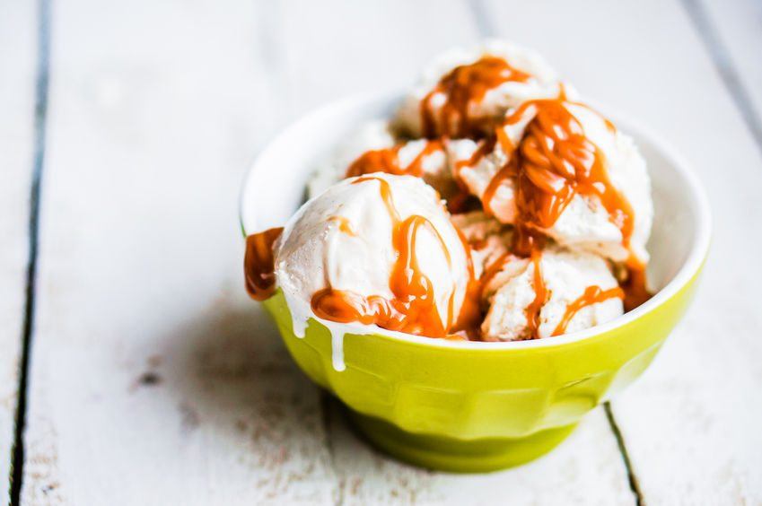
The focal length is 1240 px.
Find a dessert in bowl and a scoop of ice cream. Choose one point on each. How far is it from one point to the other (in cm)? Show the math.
Dessert in bowl: at (471, 256), depth ≈ 32.5 cm
Scoop of ice cream: at (564, 177), depth ≈ 31.7 cm
Difference across the image ≈ 3.1 cm
Depth difference = 32.5 − 31.7 = 0.8 cm
Straight-line distance = √(difference across the image² + depth difference²) = √(3.1² + 0.8²) = 3.2 cm
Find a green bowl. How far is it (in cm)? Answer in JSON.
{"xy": [482, 375], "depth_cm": 30.0}
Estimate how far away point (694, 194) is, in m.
0.335
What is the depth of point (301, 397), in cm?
36.9
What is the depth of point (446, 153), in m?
0.341
